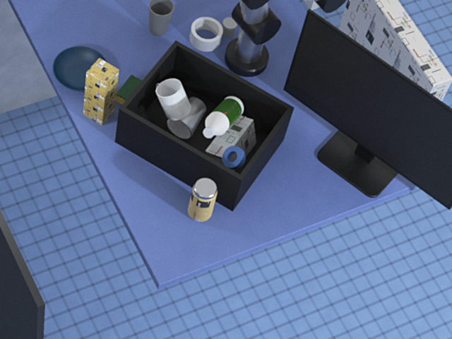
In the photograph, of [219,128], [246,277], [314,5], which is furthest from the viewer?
[314,5]

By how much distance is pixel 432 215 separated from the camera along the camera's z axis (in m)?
4.80

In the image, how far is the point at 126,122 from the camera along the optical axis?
11.654 ft

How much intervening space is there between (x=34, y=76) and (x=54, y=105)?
18.9cm

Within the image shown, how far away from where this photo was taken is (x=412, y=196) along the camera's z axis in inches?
190.41

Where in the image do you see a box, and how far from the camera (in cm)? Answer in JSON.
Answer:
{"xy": [100, 91], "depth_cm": 355.7}

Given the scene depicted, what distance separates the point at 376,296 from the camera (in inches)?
180.47

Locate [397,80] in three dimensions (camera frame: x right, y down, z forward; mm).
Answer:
(459, -237, 3394)

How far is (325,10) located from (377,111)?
0.41 metres

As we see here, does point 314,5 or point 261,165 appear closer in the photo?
point 261,165

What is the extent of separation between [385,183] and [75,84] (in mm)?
956

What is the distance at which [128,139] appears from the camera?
3.61 metres

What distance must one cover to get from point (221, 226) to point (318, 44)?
0.58 metres

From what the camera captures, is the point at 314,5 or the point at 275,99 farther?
the point at 314,5

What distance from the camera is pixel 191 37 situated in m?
3.88

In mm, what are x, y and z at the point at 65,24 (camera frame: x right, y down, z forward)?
(-490, -443, 3864)

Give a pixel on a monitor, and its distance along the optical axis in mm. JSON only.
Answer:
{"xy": [371, 114], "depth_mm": 3559}

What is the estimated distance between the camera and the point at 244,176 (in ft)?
11.35

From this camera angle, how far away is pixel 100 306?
4.41m
